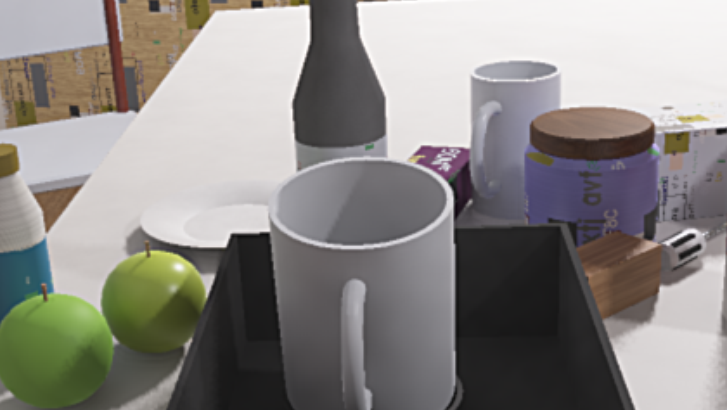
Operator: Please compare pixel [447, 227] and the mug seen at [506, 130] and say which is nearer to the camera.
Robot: Pixel [447, 227] sits closer.
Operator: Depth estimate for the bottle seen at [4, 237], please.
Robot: I'd say 26.2 in.
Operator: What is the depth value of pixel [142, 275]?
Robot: 27.2 in or so.
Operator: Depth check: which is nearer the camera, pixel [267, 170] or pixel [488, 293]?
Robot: It looks like pixel [488, 293] is nearer.
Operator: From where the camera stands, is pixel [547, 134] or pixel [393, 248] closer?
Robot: Pixel [393, 248], by the look of it.
